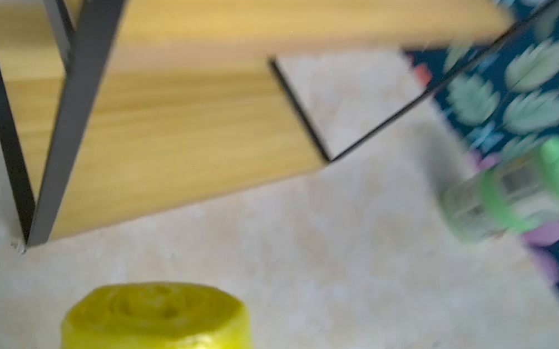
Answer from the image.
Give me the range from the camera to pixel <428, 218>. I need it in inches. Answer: 19.3
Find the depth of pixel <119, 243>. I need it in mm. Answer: 250
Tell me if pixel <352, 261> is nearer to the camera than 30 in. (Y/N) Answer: Y
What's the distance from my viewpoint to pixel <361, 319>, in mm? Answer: 359
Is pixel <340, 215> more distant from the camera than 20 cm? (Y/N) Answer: Y
